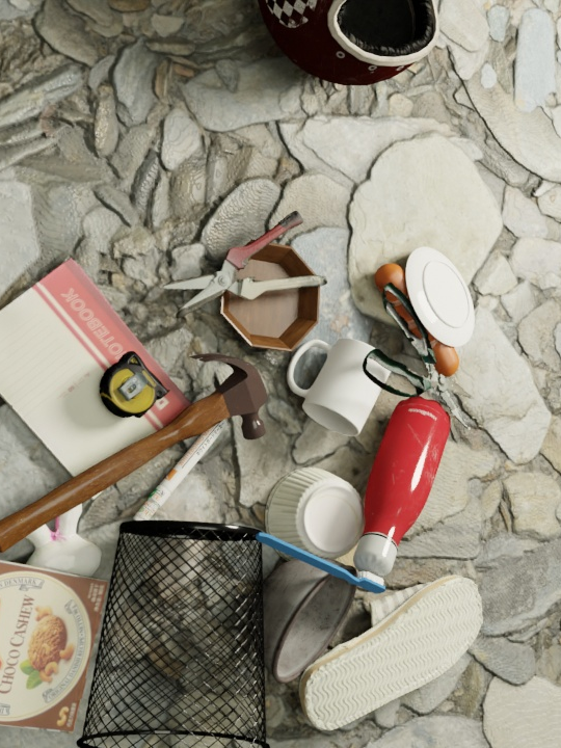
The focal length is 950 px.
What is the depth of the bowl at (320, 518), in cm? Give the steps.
Edge pixels: (265, 513), (362, 513)
Actual size across the line of sight ≈ 11.1 cm
Size in the image = 362 - 265 = 97 px
Depth = focal length * actual size / size in the image = 950 * 11.1 / 97 = 108.7 cm
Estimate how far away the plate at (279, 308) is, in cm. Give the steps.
Edge pixels: (240, 337), (310, 267)
Actual size across the line of sight ≈ 11.4 cm
Size in the image = sqrt((310 - 240)^2 + (337 - 267)^2) = 99 px
Depth = focal length * actual size / size in the image = 950 * 11.4 / 99 = 109.4 cm
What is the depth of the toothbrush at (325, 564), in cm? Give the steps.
Edge pixels: (255, 536), (384, 591)
Actual size across the line of sight ≈ 14.3 cm
Size in the image = sqrt((384 - 255)^2 + (591 - 536)^2) = 140 px
Depth = focal length * actual size / size in the image = 950 * 14.3 / 140 = 97.0 cm
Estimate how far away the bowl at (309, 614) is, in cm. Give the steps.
Edge pixels: (287, 559), (287, 682)
Actual size across the line of sight ≈ 13.4 cm
Size in the image = 682 - 559 = 123 px
Depth = focal length * actual size / size in the image = 950 * 13.4 / 123 = 103.5 cm
